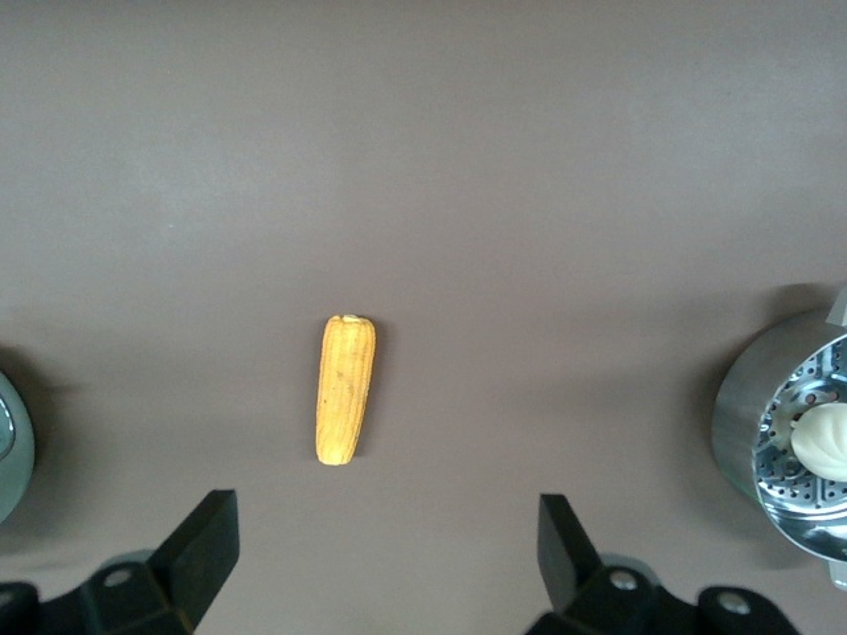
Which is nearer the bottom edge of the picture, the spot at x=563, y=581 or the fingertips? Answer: The spot at x=563, y=581
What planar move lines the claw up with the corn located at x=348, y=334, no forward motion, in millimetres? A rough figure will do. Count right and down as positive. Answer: -61, -8
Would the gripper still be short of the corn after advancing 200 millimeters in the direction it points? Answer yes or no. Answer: Yes
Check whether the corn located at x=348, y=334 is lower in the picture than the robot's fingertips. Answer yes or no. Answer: No
